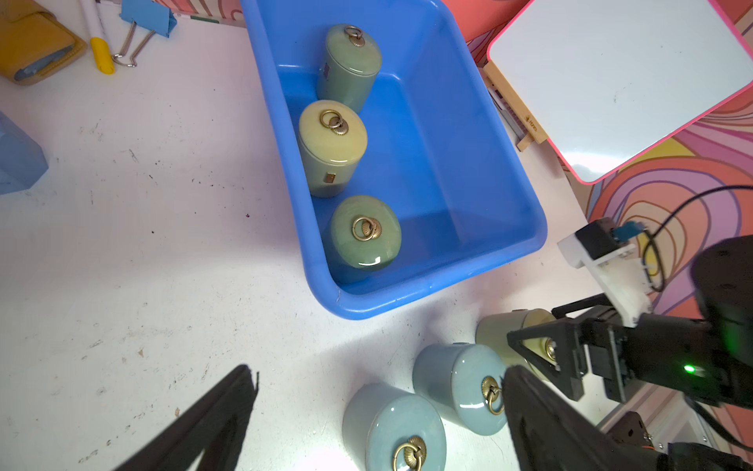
**What distance along the pointing axis separates the jaws from the grey-blue tea canister @ x=459, y=371? [cm]**
11.7

**What distance along the pointing axis separates the jaws from the yellow-green canister @ x=362, y=236? [cm]**
17.0

**How far does the yellow-green canister @ x=362, y=236 sit to either side of the jaws? [cm] Use signs: + is right.**
-1.6

**Should you shift left or right to be lined up with the grey-blue tea canister @ x=459, y=371?**
right

